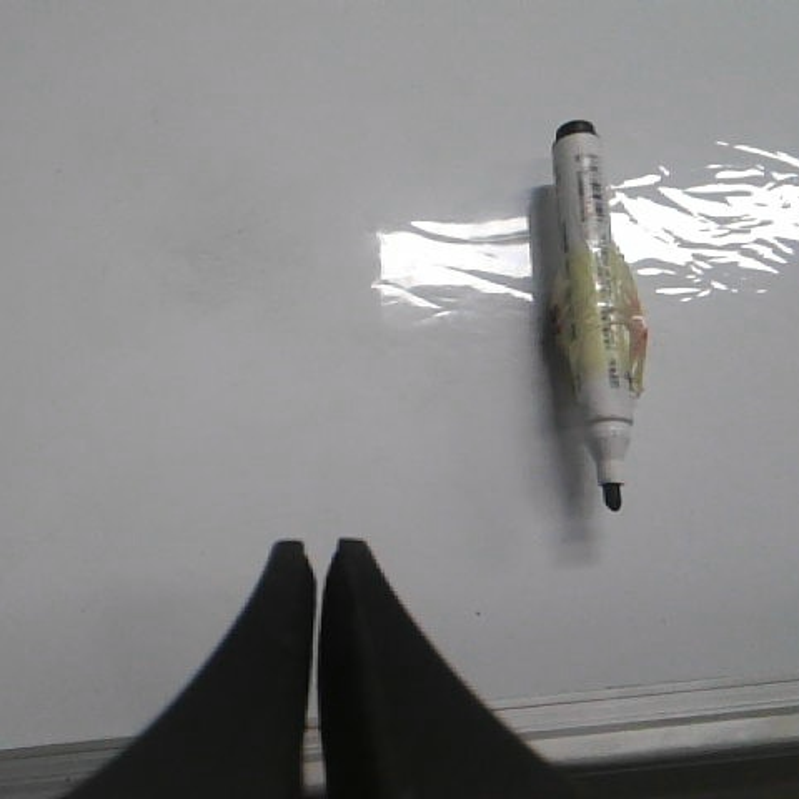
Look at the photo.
<question>Is the marker found on the right side of the jaws from the camera's view? Reply YES or NO.</question>
<answer>YES</answer>
<question>how far ahead along the gripper direction is the marker
Measure in cm. Leave out the unit.</question>
<answer>14.4</answer>
